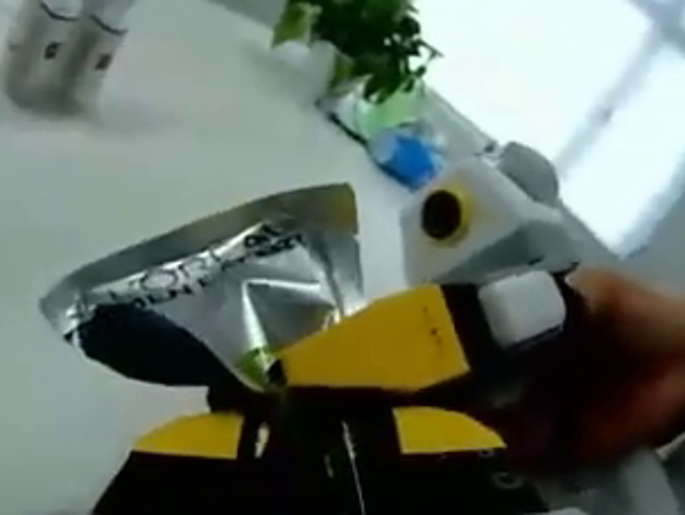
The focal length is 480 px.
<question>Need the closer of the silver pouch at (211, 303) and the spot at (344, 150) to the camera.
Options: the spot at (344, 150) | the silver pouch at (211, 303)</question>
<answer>the silver pouch at (211, 303)</answer>
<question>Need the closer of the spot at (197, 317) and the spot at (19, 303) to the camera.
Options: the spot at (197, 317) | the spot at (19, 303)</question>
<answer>the spot at (197, 317)</answer>
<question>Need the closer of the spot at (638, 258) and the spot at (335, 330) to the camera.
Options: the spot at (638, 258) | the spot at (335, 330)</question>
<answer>the spot at (335, 330)</answer>
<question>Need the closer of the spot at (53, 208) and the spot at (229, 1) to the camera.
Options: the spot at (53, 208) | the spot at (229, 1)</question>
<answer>the spot at (53, 208)</answer>
